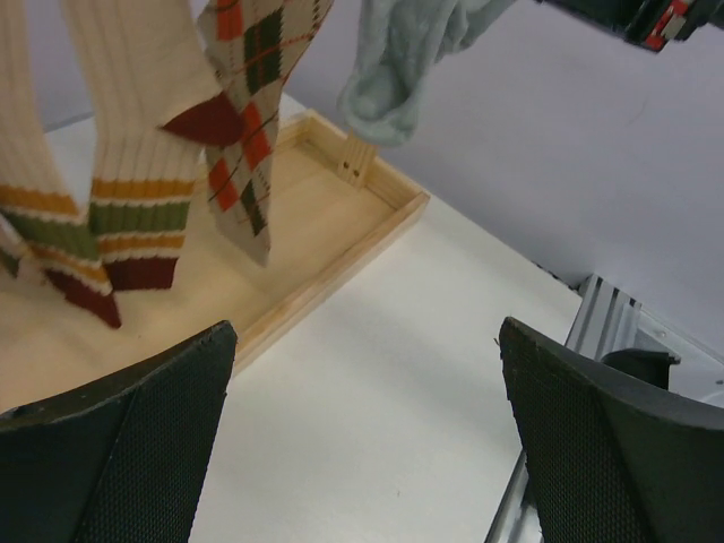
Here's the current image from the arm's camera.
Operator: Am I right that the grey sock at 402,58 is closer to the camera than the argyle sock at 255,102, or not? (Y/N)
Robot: Y
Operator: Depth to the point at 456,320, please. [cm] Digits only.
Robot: 57.9
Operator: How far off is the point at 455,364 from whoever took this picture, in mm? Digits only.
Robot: 536
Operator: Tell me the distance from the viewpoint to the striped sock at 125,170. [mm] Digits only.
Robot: 292
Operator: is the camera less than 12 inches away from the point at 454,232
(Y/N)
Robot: N
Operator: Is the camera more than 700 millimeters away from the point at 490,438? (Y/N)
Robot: N
